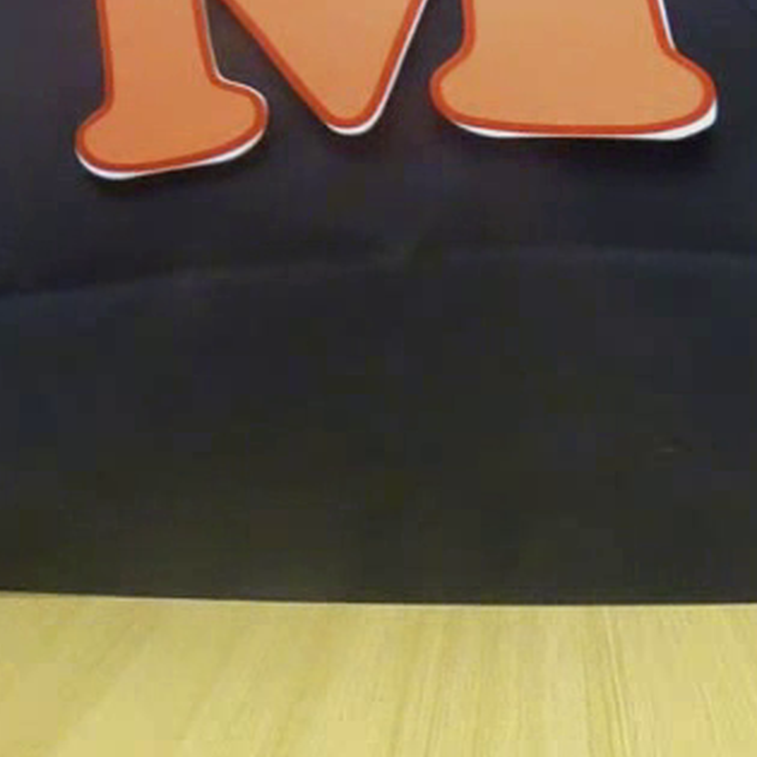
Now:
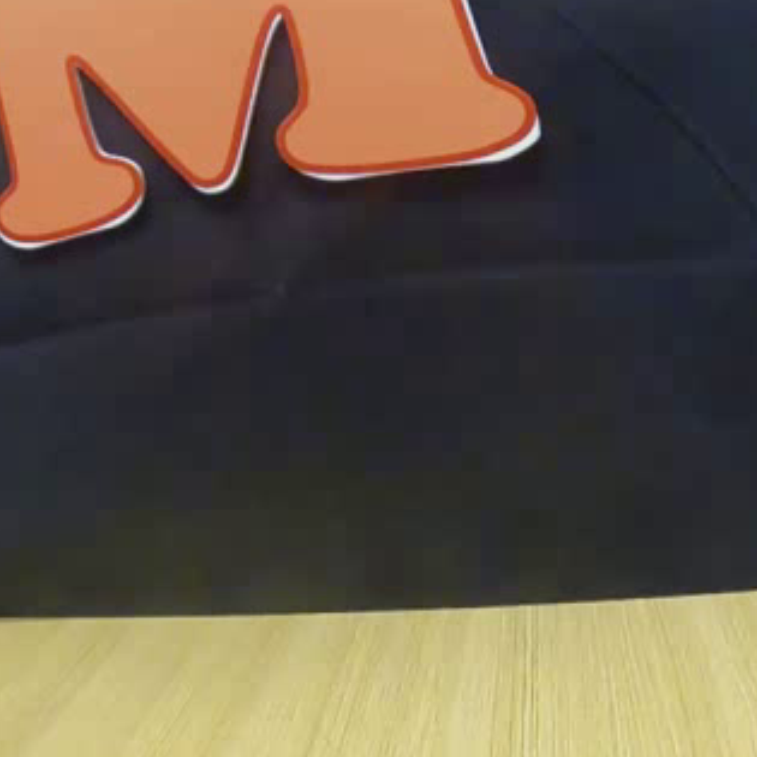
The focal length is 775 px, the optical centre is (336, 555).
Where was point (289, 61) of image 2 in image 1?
[455, 3]
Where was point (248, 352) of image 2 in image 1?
[358, 314]
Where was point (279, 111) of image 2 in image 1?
[438, 54]
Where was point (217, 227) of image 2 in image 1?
[344, 174]
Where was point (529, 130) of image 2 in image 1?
[706, 111]
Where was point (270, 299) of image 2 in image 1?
[393, 258]
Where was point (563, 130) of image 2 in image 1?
[732, 118]
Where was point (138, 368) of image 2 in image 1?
[225, 324]
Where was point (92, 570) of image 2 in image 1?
[133, 546]
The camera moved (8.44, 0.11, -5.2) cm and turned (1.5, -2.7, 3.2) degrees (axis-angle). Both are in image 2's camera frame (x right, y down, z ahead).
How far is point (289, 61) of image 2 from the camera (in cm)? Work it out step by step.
In image 1: (455, 3)
Lens distortion: too large to triangulate
Depth by eye ≈ 36.3 cm
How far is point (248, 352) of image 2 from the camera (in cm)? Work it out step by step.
In image 1: (358, 314)
Lens distortion: too large to triangulate
Depth by eye ≈ 50.2 cm
